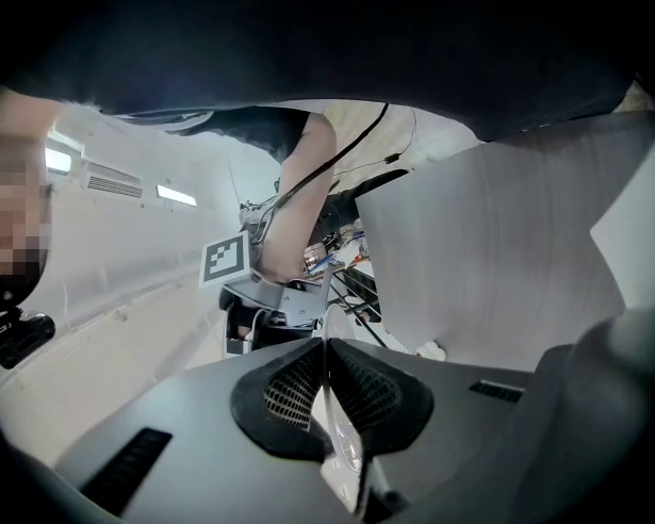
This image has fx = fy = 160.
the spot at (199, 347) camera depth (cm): 246.0
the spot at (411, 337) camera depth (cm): 69.8
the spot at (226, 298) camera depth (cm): 15.8
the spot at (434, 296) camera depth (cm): 48.5
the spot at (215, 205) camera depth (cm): 368.6
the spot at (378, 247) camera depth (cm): 76.2
